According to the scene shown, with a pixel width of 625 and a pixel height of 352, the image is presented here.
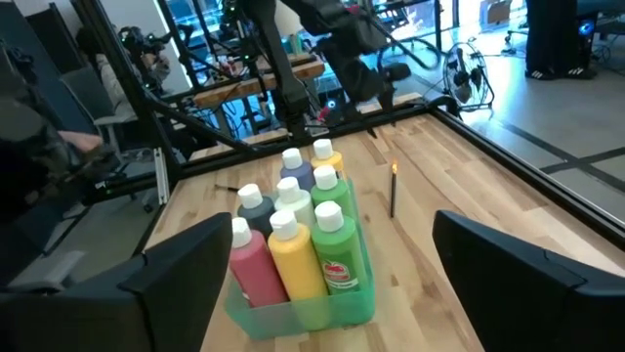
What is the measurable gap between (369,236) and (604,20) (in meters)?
3.711

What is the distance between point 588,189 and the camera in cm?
163.4

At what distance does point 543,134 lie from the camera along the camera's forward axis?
216.2cm

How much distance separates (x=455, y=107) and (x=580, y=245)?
521 millimetres

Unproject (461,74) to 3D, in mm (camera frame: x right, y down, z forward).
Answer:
(1183, -773, 2487)

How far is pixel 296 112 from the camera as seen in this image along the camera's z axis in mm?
843

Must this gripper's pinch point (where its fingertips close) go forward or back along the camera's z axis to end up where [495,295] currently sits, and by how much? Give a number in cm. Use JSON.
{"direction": "back", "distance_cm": 2.9}

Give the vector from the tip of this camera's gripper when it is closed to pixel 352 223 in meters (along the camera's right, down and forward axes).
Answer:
(0.034, 0.036, 0.235)

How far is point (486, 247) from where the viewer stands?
8.3 centimetres

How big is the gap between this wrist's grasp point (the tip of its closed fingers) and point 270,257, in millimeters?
280

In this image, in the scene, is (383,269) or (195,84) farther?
(195,84)

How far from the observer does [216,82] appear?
1.977 metres

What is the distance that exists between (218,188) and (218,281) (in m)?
0.728

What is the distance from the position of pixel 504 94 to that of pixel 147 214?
323.1 cm

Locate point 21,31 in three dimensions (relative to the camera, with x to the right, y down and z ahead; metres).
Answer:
(-2.570, -1.254, 2.800)

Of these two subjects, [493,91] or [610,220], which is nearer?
[610,220]

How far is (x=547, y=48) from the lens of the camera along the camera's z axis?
2896 millimetres

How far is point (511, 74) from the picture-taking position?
3.201 metres

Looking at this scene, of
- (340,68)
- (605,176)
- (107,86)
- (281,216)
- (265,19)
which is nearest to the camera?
(281,216)

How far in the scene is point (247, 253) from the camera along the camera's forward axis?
13.63 inches

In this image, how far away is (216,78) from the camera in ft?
6.611

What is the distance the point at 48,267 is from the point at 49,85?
294.2 centimetres

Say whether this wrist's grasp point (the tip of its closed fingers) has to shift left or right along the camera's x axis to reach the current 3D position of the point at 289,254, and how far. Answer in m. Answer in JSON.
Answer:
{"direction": "left", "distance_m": 0.034}

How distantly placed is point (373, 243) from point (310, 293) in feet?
0.555

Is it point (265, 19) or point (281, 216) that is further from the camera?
point (265, 19)

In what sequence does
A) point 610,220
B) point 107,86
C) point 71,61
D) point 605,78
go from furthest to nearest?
point 71,61 → point 605,78 → point 107,86 → point 610,220

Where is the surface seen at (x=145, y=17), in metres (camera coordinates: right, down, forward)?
(-1.530, -1.444, 2.916)
